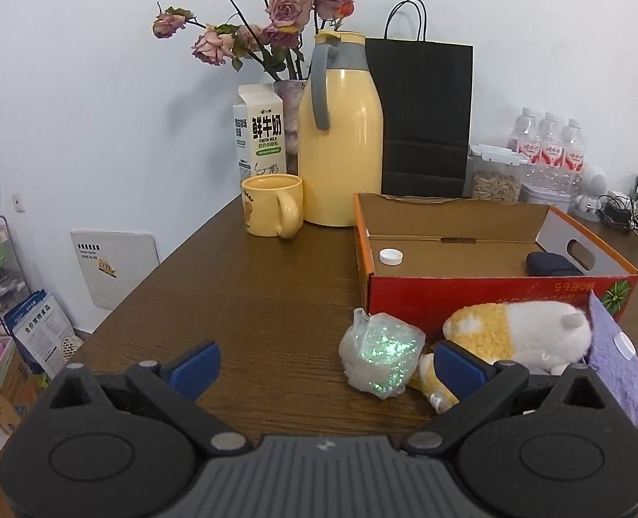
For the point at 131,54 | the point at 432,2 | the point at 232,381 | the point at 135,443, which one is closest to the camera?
the point at 135,443

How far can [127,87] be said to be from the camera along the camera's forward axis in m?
0.728

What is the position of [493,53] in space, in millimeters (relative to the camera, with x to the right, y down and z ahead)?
(374, -447, 552)

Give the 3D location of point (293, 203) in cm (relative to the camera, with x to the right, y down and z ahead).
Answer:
(-3.5, -7.5, 45.4)

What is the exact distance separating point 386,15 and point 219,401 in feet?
2.421

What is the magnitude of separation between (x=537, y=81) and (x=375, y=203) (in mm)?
525

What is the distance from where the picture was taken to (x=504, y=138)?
0.635m

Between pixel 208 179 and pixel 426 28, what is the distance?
63.6 centimetres

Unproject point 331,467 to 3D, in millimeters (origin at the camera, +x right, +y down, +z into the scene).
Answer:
(2, 37, 52)

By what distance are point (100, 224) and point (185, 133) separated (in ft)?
1.567

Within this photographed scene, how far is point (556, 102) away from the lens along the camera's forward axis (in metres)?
0.562

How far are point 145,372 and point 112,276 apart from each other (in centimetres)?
116.9

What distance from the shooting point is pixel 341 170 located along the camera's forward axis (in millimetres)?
490

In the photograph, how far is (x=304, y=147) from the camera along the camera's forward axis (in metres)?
0.498

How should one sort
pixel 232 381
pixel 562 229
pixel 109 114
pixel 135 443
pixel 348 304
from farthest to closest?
pixel 109 114, pixel 562 229, pixel 348 304, pixel 232 381, pixel 135 443

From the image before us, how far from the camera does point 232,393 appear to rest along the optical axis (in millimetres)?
245

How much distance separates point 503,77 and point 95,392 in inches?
31.79

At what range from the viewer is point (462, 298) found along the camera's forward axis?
26.4 centimetres

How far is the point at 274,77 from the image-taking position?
0.569 metres

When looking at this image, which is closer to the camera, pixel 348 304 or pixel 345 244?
pixel 348 304

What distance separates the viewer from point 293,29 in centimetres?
44.7

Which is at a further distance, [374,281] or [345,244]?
[345,244]
